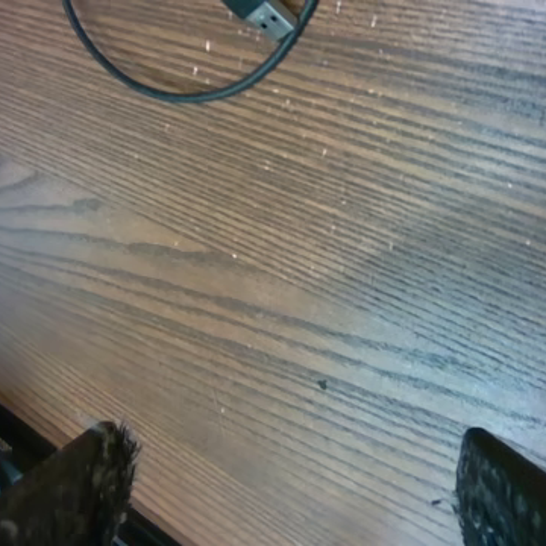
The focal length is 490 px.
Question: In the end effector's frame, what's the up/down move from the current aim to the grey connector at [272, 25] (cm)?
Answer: Up 7.8cm.

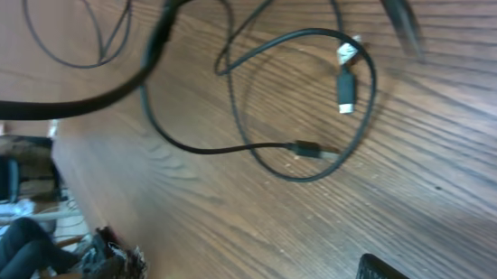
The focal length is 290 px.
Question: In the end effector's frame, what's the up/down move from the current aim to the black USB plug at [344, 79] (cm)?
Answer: Up 3.7cm.

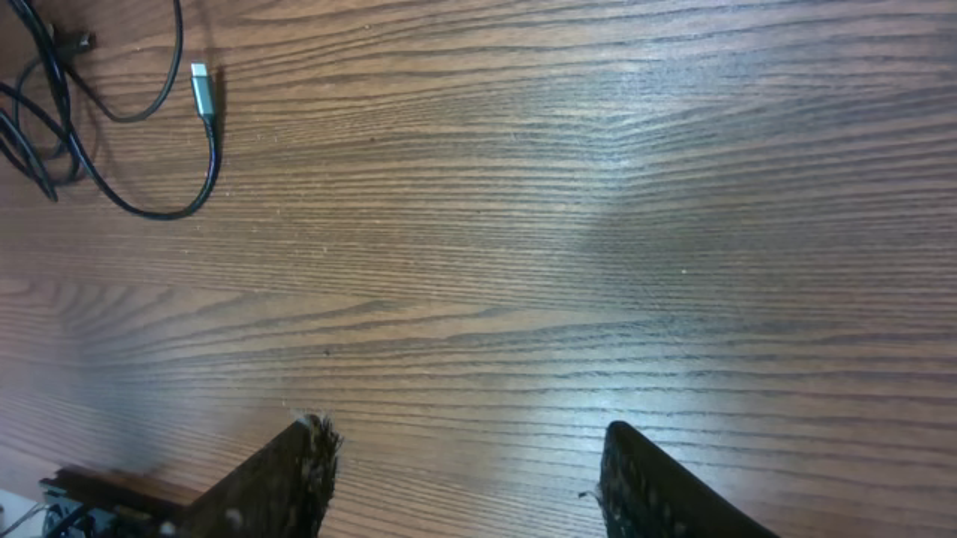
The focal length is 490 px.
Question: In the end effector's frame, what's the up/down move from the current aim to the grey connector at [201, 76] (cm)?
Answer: Up 5.6cm.

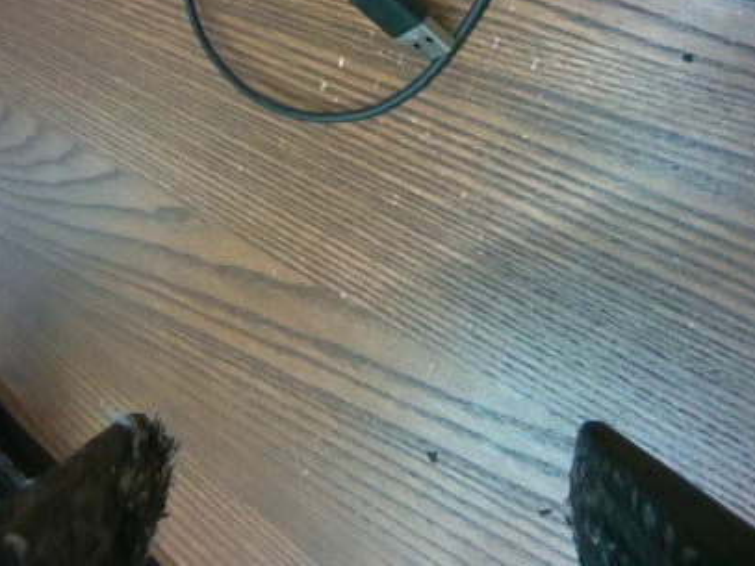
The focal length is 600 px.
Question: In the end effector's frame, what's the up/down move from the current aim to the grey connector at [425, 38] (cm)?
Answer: Up 5.0cm.

